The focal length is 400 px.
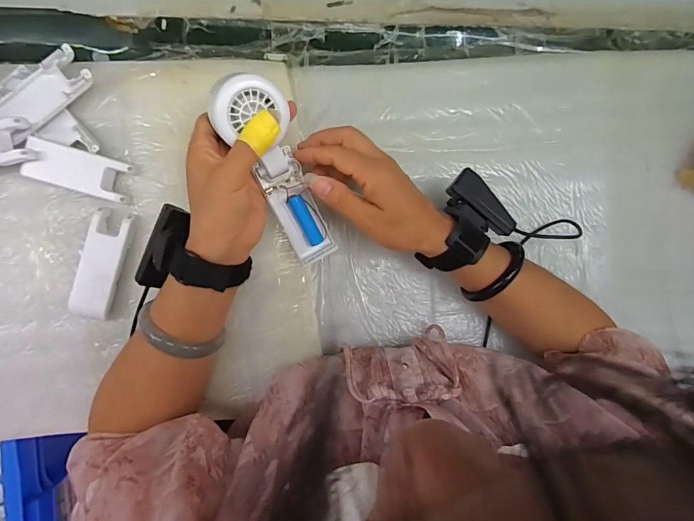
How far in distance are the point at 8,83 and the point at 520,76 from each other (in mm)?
507

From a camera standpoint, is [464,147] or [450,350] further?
[464,147]

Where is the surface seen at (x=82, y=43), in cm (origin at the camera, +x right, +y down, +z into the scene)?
(-26.1, -21.4, 39.0)

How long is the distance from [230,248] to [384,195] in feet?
0.426

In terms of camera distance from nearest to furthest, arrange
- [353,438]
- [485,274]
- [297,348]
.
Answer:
[353,438]
[485,274]
[297,348]

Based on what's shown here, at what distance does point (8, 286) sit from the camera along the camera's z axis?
1.246 feet

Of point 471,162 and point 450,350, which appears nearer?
point 450,350

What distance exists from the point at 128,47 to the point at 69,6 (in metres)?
0.068

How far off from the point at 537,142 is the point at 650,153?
0.125 metres

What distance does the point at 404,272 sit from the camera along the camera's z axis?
0.416 meters

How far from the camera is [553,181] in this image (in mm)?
430

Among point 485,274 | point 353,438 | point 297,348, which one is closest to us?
point 353,438

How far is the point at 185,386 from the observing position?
35.0cm

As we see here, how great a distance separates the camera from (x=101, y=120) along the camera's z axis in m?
0.383

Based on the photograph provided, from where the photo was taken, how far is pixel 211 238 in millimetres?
305

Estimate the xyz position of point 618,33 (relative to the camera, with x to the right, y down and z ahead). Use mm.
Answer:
(296, -248, 432)

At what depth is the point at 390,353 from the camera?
36.4cm

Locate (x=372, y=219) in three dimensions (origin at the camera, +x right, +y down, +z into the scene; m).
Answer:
(0.021, -0.034, 0.327)

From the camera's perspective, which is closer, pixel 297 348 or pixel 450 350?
pixel 450 350

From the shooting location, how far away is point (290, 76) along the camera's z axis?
15.84 inches

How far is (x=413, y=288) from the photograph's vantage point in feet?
1.367

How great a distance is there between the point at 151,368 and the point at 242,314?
0.095 meters

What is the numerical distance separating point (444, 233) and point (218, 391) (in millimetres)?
266
